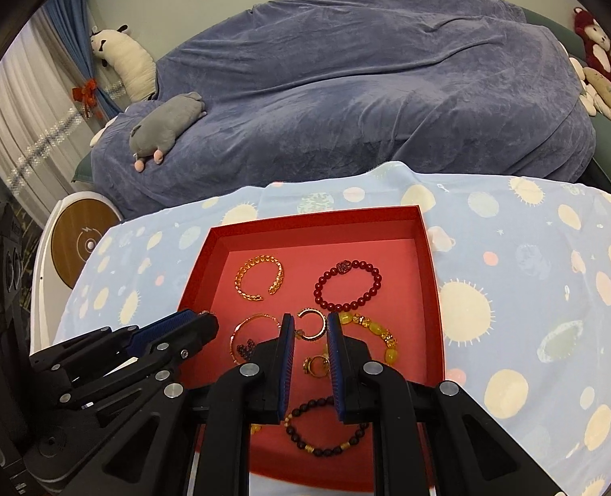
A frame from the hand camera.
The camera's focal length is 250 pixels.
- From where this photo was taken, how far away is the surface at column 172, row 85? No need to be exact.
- 111 centimetres
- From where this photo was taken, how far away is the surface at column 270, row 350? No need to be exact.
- 9 centimetres
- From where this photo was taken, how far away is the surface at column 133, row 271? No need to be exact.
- 38 centimetres
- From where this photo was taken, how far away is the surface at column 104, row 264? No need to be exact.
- 44 centimetres
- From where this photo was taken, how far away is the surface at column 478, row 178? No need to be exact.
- 29 centimetres
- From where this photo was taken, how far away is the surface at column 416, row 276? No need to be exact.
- 23 centimetres
